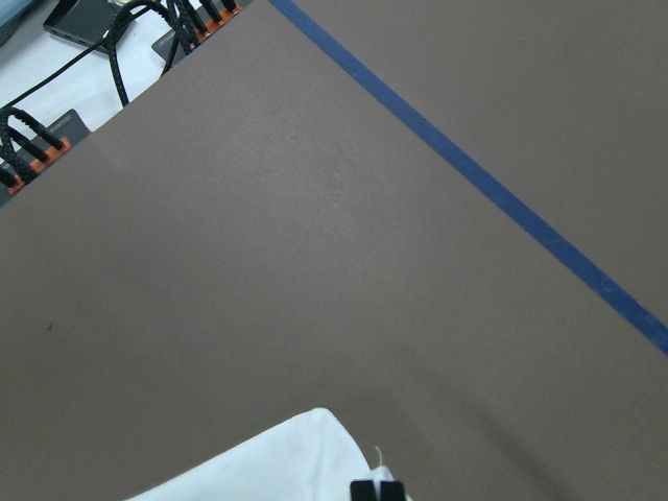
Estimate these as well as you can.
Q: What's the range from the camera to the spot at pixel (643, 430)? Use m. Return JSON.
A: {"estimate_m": 0.204}
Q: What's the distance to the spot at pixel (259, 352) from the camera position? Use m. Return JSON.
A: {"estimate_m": 0.234}
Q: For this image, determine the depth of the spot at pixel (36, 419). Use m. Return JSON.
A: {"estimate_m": 0.237}
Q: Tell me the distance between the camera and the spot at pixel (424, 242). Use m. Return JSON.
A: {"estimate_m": 0.240}
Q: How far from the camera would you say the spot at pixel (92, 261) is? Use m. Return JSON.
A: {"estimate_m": 0.260}
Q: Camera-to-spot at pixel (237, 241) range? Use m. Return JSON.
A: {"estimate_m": 0.253}
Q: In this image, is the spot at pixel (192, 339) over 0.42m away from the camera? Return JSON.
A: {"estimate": false}
